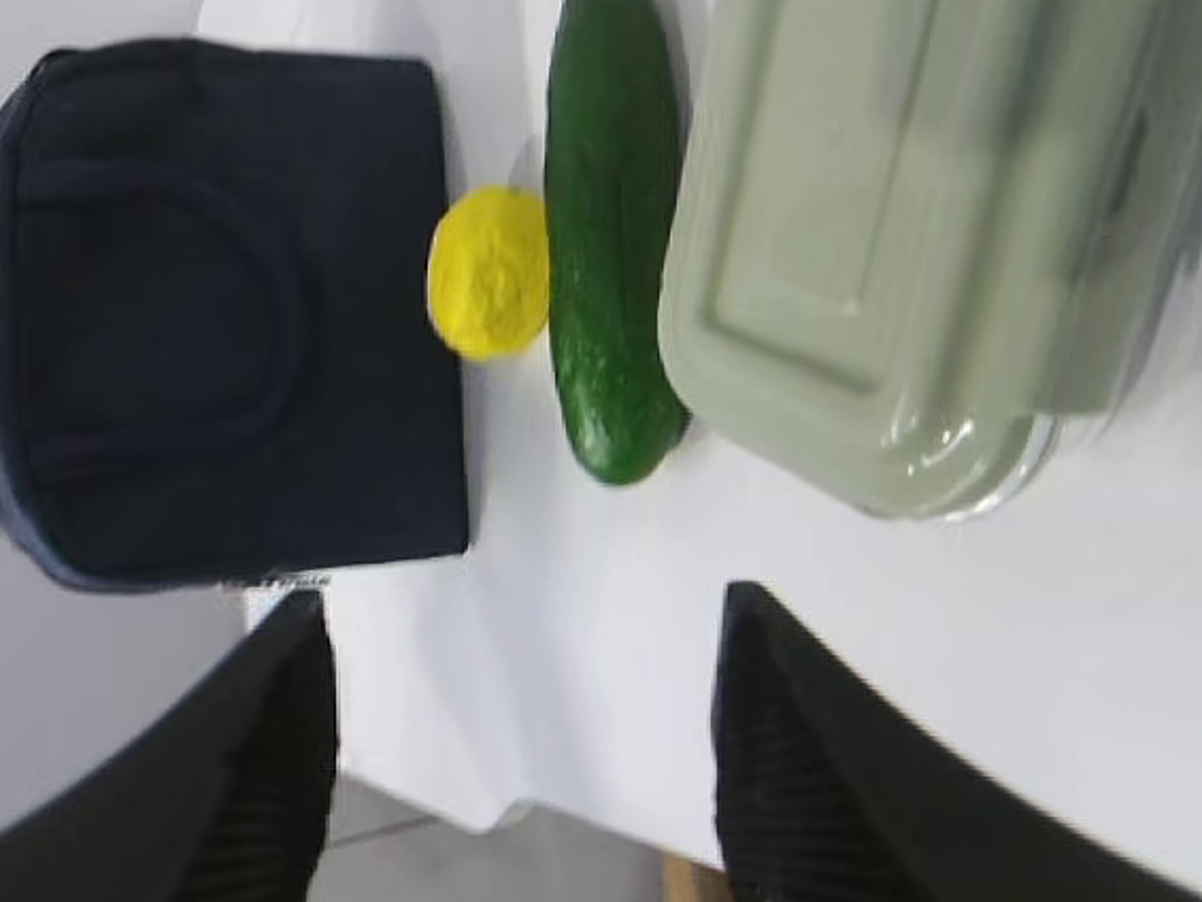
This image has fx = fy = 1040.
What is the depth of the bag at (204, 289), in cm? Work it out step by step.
Actual size ≈ 22.9 cm
Edges: (187, 40), (225, 579)
Size in pixels = sqrt((225 - 187)^2 + (579 - 40)^2) = 540 px
Distance from the camera = focal length * actual size / size in pixels = 1040 * 22.9 / 540 = 44.1 cm
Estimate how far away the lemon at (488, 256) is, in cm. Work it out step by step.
Actual size ≈ 6.3 cm
Edges: (488, 188), (488, 358)
Size in pixels = 358 - 188 = 170 px
Distance from the camera = focal length * actual size / size in pixels = 1040 * 6.3 / 170 = 38.5 cm
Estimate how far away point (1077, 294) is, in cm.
16.6
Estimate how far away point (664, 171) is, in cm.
31.1
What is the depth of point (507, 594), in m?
0.446
